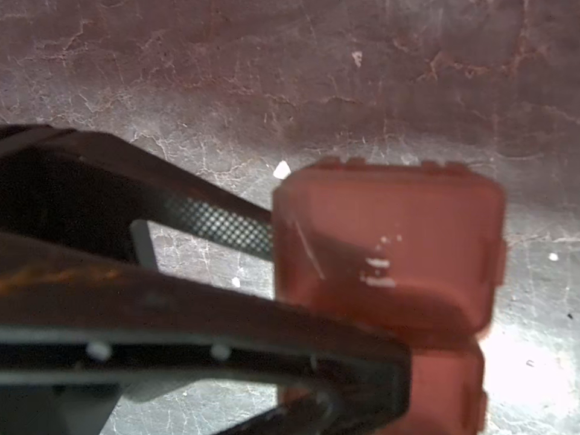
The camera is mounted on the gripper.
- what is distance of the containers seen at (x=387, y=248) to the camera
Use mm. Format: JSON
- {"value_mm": 69}
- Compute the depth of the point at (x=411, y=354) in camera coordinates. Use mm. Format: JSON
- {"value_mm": 69}
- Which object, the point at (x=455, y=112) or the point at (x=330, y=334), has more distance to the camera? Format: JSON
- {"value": "point at (x=455, y=112)"}
